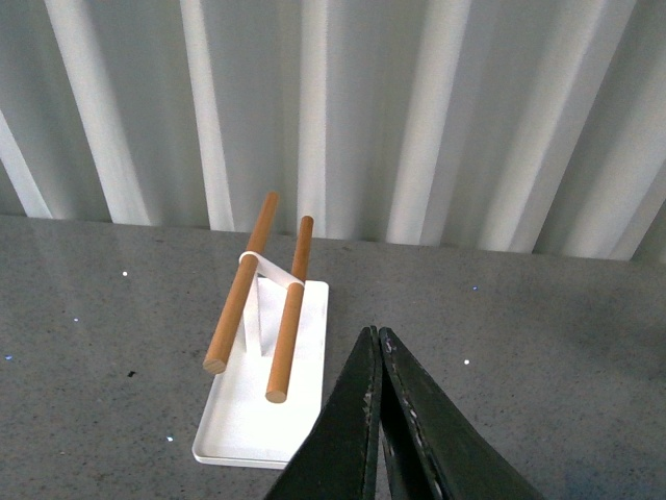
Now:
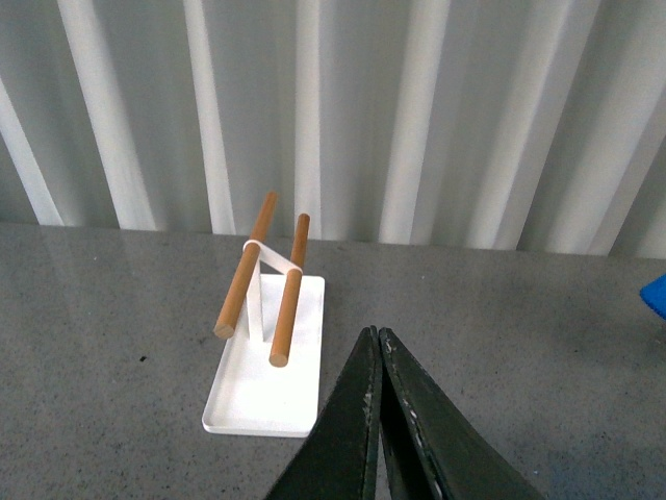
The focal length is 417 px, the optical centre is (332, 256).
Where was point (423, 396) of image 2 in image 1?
on the gripper
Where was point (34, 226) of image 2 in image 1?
[21, 219]
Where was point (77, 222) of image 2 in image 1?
[66, 215]
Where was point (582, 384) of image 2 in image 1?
[606, 411]
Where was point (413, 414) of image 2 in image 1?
on the gripper
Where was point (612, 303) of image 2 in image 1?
[636, 316]
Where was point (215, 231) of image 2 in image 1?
[213, 228]
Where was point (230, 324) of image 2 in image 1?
[221, 358]
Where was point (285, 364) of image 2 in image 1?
[283, 400]
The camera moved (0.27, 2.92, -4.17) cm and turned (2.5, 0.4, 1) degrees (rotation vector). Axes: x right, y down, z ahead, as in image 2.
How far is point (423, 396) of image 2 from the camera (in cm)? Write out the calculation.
Same point in image 1: it moves with the camera, so can't triangulate
Depth by eye ~ 7.4 cm
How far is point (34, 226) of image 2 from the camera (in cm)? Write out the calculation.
Same point in image 1: (21, 219)
Lens distortion: small
With the camera's turn undone = (21, 219) rotated by (-2.5, -0.4, -1) degrees = (17, 243)
Disparity in x = 17 - 34 = -17 px
Pixels from centre = 17 - 332 = -315 px
Depth = (focal length * move right - pixels from centre * move ahead) / disparity = (417 * 0.27 - (-315) * (-4.17)) / (-17) = (112.59 - 1313.55) / (-17) = -1200.96 / (-17) = 70.6 cm
